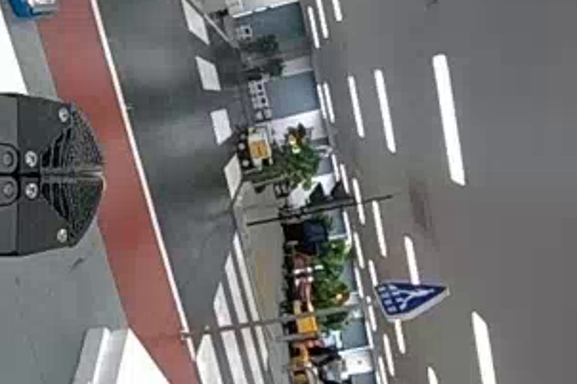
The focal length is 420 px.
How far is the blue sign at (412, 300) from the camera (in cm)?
282.3
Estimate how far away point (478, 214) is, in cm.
390.0
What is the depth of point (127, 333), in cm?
198.0
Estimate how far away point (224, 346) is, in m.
4.503
